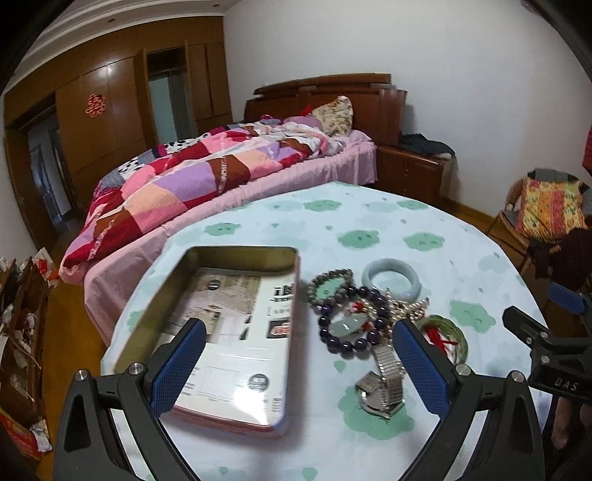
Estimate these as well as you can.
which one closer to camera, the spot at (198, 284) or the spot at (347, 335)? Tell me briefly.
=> It's the spot at (347, 335).
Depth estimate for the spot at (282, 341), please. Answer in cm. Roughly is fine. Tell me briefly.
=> Estimated at 21cm.
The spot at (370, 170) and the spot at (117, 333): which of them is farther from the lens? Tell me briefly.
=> It's the spot at (370, 170).
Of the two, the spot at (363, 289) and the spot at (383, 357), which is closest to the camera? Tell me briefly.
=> Going with the spot at (383, 357).
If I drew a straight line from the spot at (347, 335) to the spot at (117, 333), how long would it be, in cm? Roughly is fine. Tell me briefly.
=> About 28cm apart.
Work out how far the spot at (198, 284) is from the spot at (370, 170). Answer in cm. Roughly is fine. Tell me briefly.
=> roughly 155cm
